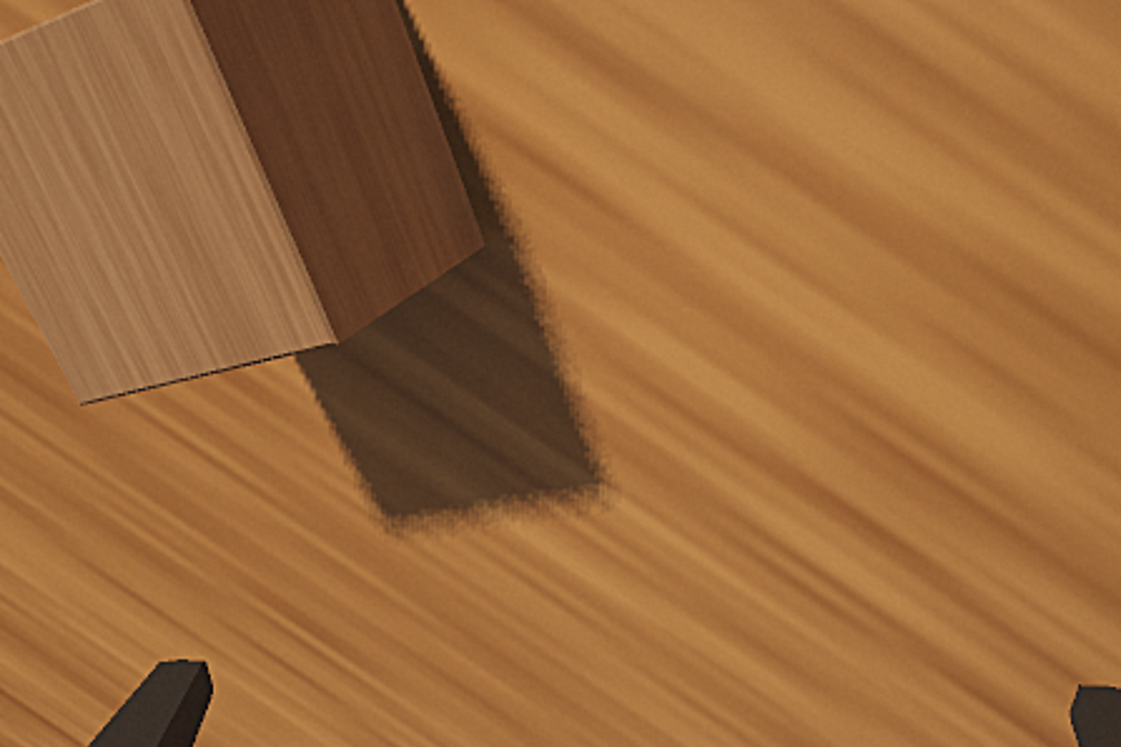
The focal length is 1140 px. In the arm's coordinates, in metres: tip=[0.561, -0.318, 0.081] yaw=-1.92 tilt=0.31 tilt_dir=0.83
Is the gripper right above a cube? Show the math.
Cube: pixel (219, 184)
Spot straight below the gripper: (739, 489)
Offset right in the picture ~ -0.052 m
Offset up in the picture ~ 0.050 m
Picture right, in the arm's axes = (cos(yaw), sin(yaw)) = (cos(-1.92), sin(-1.92)) = (-0.342, -0.940)
Picture up, in the arm's axes = (-sin(yaw), cos(yaw)) = (0.940, -0.342)
Move = offset right * picture right + offset up * picture up = -0.052 * (-0.342, -0.940) + 0.050 * (0.940, -0.342) = (0.065, 0.032) m
Target = tip + move = (0.561, -0.318) + (0.065, 0.032) = (0.626, -0.286) m
Length of the move = sqrt(0.065**2 + 0.032**2) = 0.072 m
Lined up (within 0.02 m)? 0.072 >= 0.02, so no
